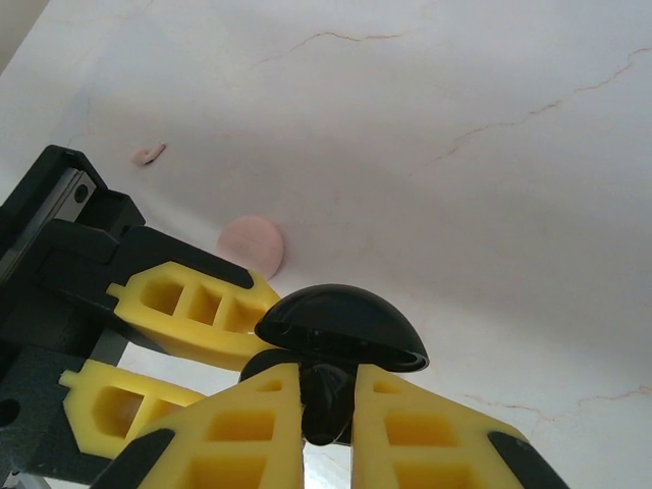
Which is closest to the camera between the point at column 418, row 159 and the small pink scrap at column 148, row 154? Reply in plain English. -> Between the point at column 418, row 159 and the small pink scrap at column 148, row 154, the lens is nearest to the point at column 418, row 159.
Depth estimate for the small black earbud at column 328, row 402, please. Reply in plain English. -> The z-distance from the camera to the small black earbud at column 328, row 402 is 9.0 centimetres.
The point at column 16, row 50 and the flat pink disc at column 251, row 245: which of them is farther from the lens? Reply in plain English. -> Measured from the camera, the farther of the point at column 16, row 50 and the flat pink disc at column 251, row 245 is the point at column 16, row 50.
